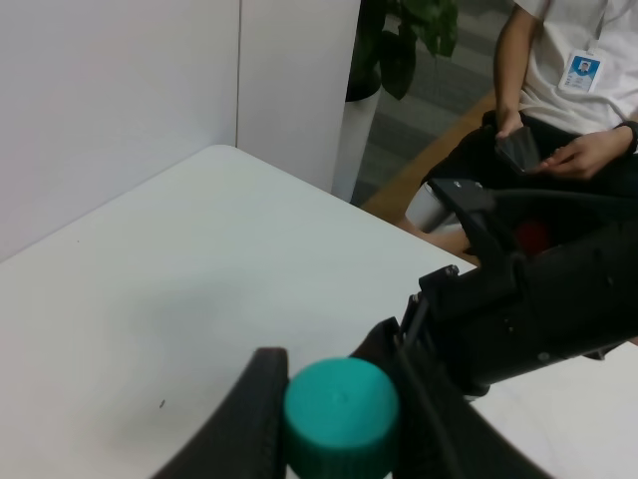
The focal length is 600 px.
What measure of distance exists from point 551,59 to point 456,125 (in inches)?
45.52

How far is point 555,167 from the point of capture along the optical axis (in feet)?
3.527

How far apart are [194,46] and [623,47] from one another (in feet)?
2.534

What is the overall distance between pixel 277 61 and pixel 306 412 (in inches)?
29.48

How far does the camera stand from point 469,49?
2868 mm

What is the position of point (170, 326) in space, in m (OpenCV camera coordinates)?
(-0.135, 0.073, 0.532)

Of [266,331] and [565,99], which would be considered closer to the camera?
[266,331]

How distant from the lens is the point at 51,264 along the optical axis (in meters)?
0.570

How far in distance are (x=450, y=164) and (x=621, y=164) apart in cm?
29.1

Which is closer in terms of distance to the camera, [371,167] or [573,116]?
[573,116]

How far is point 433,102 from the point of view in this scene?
2394mm

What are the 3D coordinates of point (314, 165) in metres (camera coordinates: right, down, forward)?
(-0.018, -0.137, 1.061)

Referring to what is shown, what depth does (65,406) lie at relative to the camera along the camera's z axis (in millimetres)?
459

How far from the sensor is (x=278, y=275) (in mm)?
601

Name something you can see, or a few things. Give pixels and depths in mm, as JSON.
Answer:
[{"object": "seated person", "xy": [568, 110], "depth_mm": 1131}]

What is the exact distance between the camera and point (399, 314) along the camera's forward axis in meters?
0.583

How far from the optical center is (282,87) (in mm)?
838
